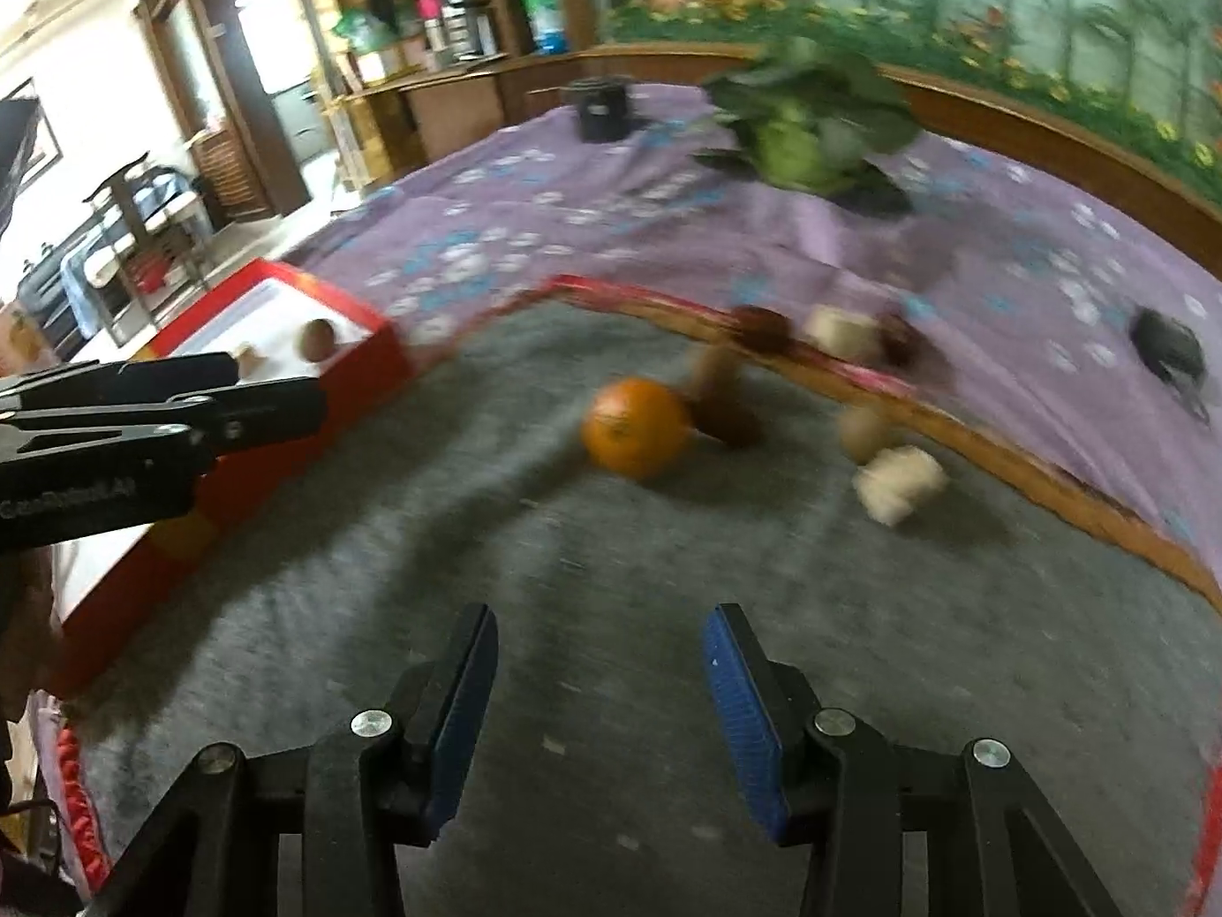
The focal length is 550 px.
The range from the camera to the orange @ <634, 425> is 7 in.
